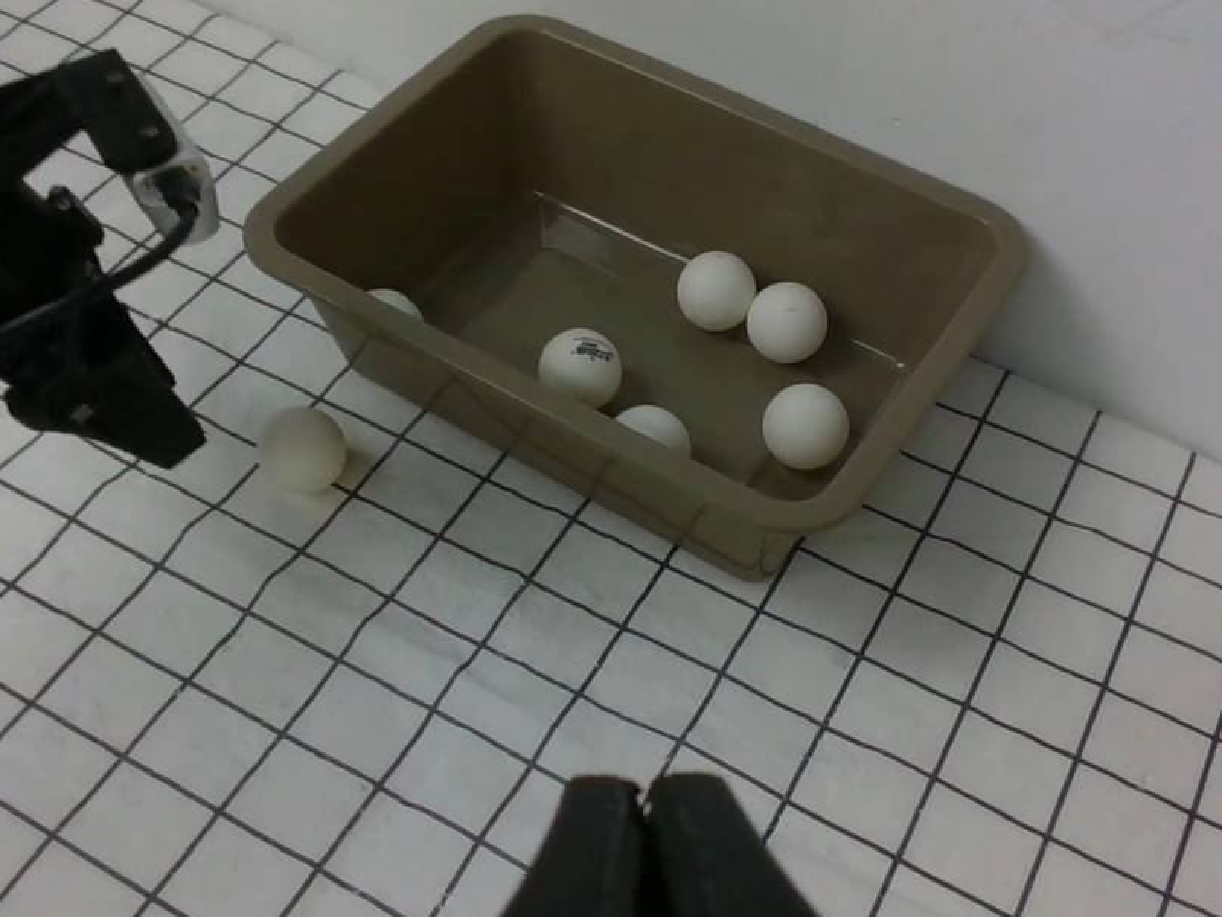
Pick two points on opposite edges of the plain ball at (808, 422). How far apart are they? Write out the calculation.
Real span ≈ 4.0 cm
Edge pixels: (775, 456), (835, 396)
Apparent span = √((835 − 775)² + (456 − 396)²) = 85 px
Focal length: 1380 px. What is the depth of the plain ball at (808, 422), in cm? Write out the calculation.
Distance from the camera = focal length × real span / apparent span = 1380 × 4.0 / 85 = 64.9 cm
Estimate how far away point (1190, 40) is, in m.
0.56
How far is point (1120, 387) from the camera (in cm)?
68.9
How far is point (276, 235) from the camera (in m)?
0.63
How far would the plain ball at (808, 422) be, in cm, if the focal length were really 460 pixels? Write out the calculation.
Distance from the camera = focal length × real span / apparent span = 460 × 4.0 / 85 = 21.6 cm
